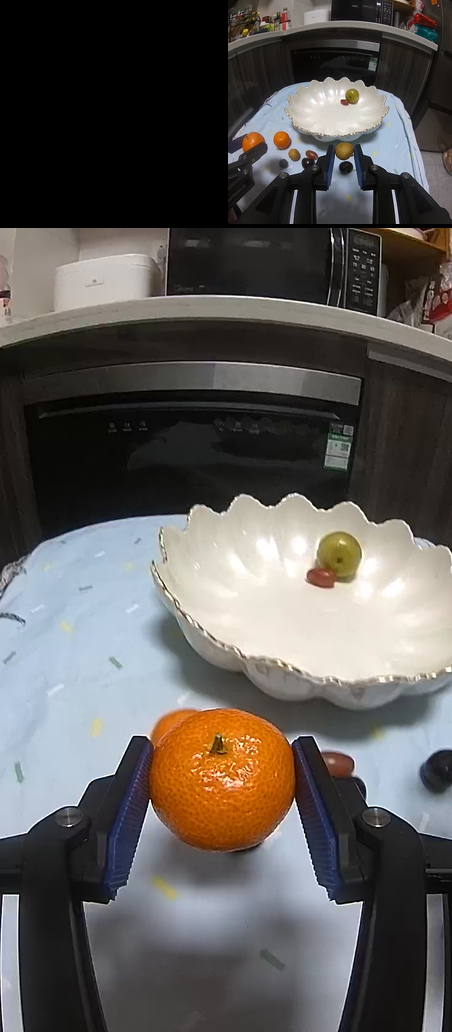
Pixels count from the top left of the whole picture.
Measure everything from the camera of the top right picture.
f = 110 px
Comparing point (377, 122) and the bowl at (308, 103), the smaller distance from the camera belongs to point (377, 122).
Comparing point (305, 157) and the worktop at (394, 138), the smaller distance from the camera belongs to point (305, 157).
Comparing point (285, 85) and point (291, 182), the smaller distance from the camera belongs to point (291, 182).
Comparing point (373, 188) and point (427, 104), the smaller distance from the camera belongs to point (373, 188).
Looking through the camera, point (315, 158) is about 20.7 centimeters away.
